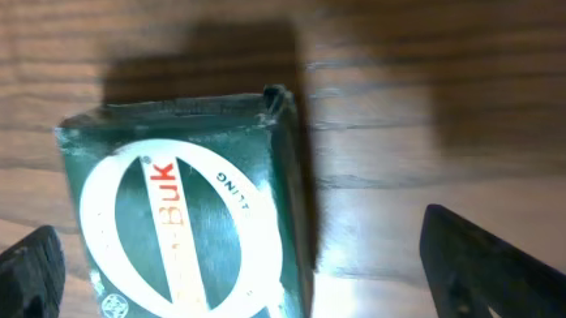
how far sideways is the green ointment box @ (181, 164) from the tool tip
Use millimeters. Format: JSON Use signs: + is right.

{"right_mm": -11}

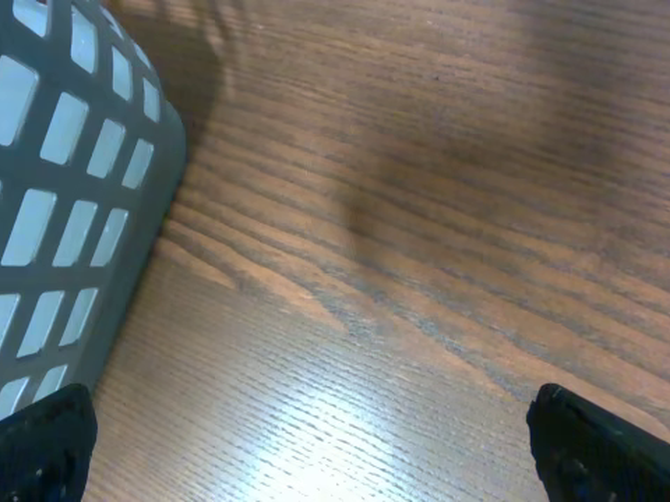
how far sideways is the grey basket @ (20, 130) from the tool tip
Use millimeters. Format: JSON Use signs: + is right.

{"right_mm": -76}

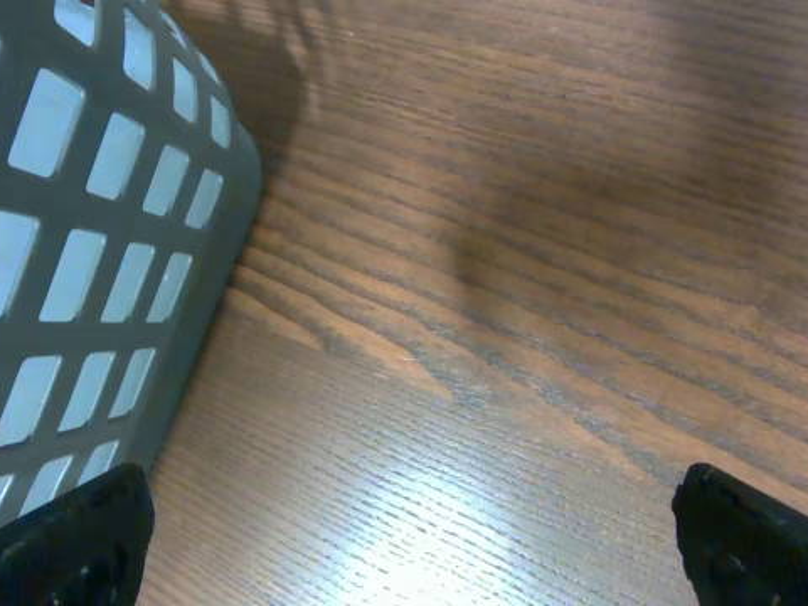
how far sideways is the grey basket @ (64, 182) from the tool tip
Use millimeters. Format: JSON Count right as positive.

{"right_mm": -78}

